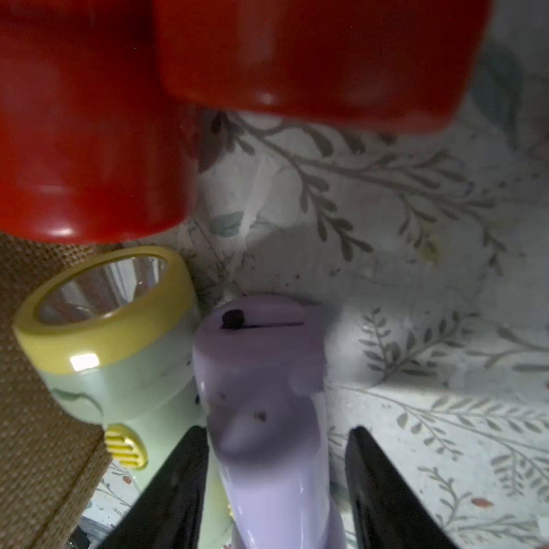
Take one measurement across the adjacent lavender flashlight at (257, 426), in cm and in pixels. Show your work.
Real size ≈ 3.1 cm
Edges: (208, 432), (325, 419)
Apparent size = √((325 - 208)² + (432 - 419)²) = 118 px
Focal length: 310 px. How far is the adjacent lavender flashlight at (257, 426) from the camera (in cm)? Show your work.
Depth = focal length × real size / apparent size = 310 × 3.1 / 118 = 8.1 cm
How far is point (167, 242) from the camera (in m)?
0.11
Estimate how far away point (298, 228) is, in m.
0.09
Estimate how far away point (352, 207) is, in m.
0.08
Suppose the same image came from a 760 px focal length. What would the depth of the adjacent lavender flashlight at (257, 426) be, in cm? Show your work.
Depth = focal length × real size / apparent size = 760 × 3.1 / 118 = 20.0 cm
